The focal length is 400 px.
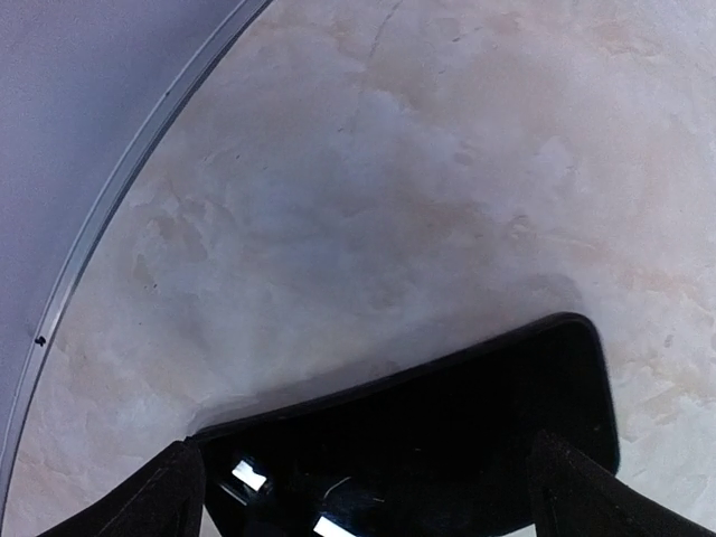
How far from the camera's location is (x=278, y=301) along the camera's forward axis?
12.3 cm

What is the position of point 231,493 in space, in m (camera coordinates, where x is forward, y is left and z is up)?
(0.118, 0.045, -0.078)

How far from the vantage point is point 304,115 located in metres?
0.122

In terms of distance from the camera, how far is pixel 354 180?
12.2 cm

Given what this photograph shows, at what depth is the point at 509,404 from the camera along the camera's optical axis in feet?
0.371

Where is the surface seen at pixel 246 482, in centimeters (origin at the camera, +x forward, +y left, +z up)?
(11.7, 3.8, -7.2)

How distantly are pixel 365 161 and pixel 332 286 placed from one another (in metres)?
0.041

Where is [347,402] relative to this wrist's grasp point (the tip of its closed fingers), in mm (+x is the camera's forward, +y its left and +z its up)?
(21, 5, 11)

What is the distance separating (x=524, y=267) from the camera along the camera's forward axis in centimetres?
12.0

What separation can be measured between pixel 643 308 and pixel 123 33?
219 millimetres

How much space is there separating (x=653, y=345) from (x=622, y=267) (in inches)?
1.34

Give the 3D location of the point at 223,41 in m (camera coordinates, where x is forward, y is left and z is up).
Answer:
(0.126, 0.051, 0.086)

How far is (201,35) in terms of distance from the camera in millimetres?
136

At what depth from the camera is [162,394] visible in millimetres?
126

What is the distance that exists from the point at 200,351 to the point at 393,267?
7.0cm

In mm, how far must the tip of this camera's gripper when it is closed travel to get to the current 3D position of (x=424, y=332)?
45

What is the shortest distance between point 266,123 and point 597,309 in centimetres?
12.9

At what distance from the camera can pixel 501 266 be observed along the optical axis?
120 millimetres

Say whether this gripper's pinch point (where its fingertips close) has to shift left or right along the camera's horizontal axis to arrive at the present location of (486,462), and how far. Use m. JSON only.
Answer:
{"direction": "right", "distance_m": 0.040}

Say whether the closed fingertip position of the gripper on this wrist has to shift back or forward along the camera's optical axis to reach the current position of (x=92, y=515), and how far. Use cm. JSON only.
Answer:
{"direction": "back", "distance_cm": 4.0}

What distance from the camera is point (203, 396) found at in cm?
12.5

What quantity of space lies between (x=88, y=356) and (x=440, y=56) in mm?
171
